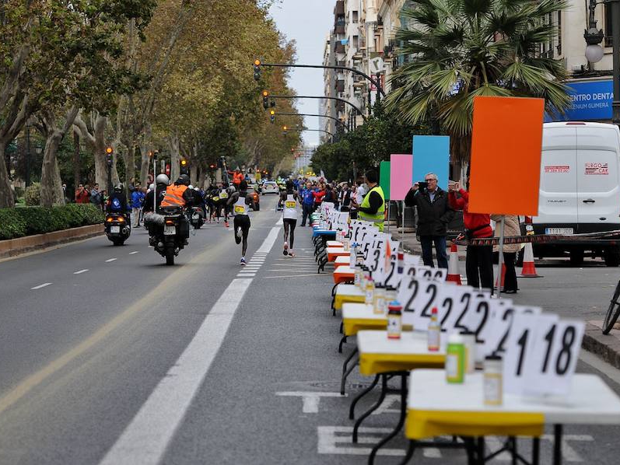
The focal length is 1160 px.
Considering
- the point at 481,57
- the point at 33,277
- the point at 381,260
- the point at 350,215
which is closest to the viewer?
the point at 381,260

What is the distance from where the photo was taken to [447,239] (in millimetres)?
29906

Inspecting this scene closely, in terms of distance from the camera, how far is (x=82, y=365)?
34.4 feet

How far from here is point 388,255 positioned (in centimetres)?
960

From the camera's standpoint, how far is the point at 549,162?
2343 centimetres

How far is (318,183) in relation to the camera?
173 feet

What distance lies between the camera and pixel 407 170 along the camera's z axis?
27166 millimetres

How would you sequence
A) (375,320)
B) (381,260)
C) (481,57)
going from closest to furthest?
1. (375,320)
2. (381,260)
3. (481,57)

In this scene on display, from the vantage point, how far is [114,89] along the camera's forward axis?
32289mm

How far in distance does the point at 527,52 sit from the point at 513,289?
10.7 m

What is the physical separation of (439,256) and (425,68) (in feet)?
28.2

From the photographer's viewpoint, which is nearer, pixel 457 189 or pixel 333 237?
pixel 457 189

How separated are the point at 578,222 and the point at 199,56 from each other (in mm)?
32405

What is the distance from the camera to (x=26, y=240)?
30265 mm

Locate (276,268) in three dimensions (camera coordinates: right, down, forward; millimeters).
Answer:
(-675, 730, 23341)

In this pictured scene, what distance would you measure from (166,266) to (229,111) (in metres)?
53.0

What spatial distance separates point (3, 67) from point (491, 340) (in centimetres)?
2882

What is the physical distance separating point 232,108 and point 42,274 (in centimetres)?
5349

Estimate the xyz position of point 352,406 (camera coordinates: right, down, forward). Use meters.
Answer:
(0.29, 1.21, 8.08)

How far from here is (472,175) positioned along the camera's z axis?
12609 millimetres

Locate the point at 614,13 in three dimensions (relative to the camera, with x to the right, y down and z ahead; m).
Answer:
(5.89, -4.23, 22.37)

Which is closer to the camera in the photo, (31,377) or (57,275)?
(31,377)

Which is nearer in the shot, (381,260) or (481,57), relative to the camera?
(381,260)
